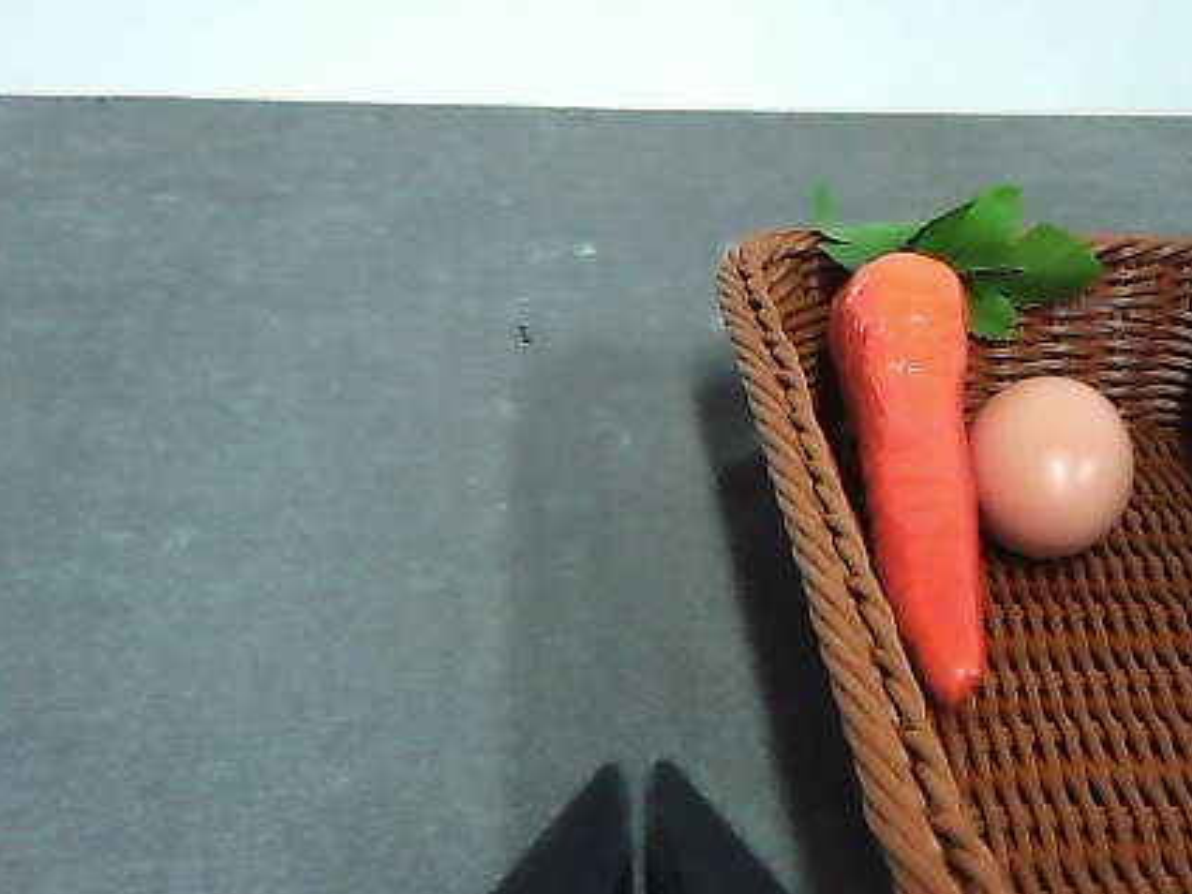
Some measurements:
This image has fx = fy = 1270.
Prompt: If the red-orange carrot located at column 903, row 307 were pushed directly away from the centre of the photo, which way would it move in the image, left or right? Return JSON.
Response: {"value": "right"}

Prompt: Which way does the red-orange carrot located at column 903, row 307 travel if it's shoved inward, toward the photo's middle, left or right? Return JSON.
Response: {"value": "left"}

